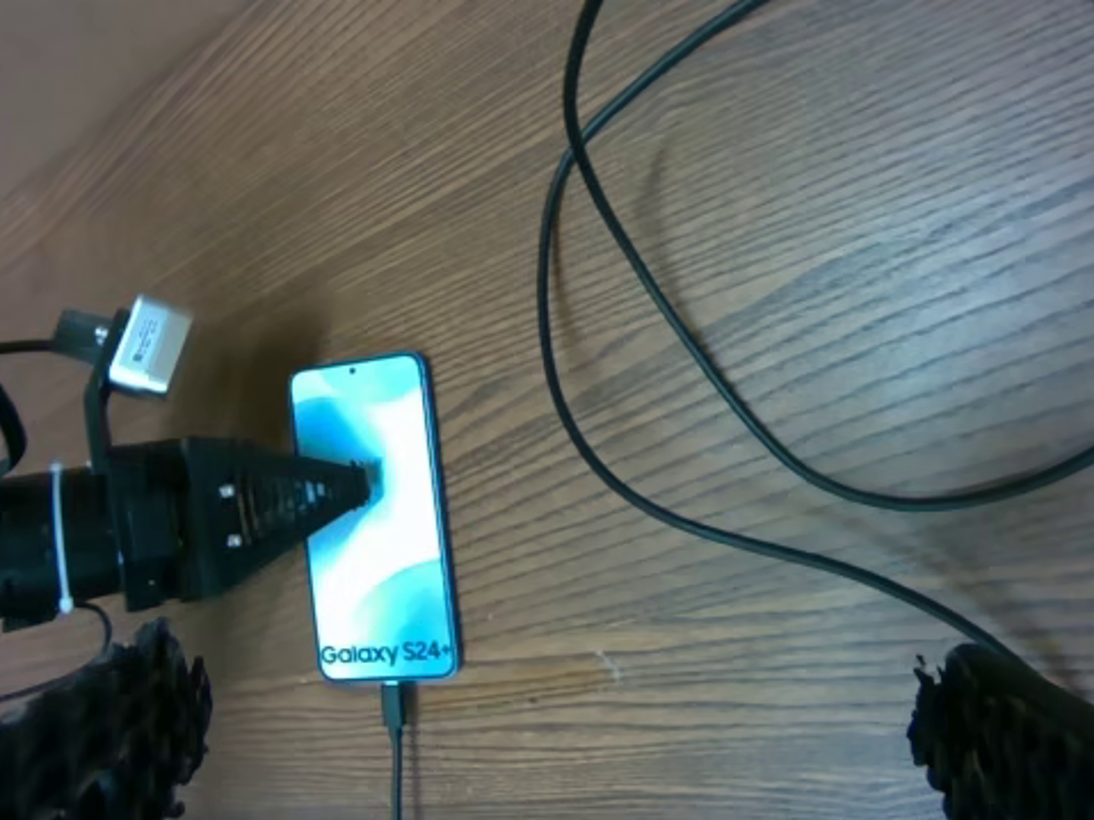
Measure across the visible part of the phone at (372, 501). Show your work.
Physical span ≈ 15.9 cm
Edges: (358, 361), (391, 679)
Span in the image = √((391 − 358)² + (679 − 361)²) = 320 px
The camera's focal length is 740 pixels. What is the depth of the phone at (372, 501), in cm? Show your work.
Depth = focal length × physical span / span in the image = 740 × 15.9 / 320 = 36.8 cm
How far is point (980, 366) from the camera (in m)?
0.255
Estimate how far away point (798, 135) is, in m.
0.282
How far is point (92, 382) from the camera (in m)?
0.306
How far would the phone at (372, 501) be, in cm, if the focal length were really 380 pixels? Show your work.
Depth = focal length × physical span / span in the image = 380 × 15.9 / 320 = 18.9 cm
